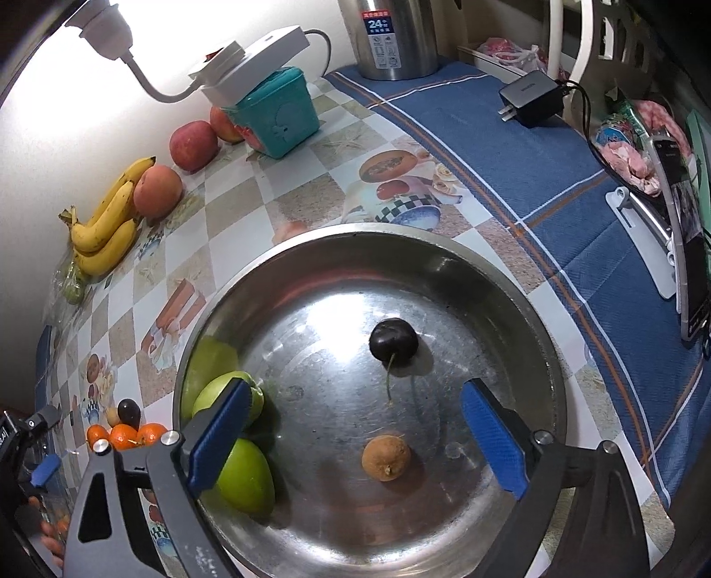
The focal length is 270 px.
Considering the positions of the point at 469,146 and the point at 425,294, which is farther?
the point at 469,146

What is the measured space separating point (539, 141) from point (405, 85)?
193mm

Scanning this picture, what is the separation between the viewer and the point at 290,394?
0.551 feet

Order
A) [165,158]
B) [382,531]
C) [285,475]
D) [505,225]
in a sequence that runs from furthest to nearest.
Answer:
[165,158]
[505,225]
[285,475]
[382,531]

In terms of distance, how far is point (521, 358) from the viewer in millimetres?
124

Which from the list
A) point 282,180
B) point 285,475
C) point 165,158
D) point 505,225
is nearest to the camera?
point 285,475

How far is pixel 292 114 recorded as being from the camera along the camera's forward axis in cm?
22.3

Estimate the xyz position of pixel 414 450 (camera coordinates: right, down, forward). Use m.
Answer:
(0.035, 0.083, 0.139)

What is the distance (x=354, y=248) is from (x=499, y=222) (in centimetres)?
11.1

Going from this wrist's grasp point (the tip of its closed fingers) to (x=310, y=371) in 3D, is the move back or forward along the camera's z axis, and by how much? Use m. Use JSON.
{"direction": "forward", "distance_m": 0.041}

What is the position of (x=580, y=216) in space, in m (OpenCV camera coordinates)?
(0.188, -0.074, 0.158)

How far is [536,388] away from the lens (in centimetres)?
11.3

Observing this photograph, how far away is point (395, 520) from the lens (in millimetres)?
124

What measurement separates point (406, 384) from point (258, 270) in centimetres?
11.7

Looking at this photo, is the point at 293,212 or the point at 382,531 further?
the point at 293,212

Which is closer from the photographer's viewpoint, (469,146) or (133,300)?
(469,146)

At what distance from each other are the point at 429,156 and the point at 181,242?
268 mm

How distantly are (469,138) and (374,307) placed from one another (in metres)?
0.193

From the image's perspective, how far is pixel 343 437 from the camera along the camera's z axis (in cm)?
15.1

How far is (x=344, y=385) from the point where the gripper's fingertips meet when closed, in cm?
3.6

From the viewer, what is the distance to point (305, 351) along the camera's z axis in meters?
0.176

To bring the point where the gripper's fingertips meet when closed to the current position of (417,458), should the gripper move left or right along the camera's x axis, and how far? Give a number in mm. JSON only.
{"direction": "right", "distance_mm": 35}

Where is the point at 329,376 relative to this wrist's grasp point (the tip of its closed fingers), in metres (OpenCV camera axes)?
(-0.016, 0.007, 0.037)

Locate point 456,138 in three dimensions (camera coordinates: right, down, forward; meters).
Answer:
(0.099, -0.162, 0.214)

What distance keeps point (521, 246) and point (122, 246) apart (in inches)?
18.21

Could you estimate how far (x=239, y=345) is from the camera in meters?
0.180

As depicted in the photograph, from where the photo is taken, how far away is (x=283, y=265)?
6.82 inches
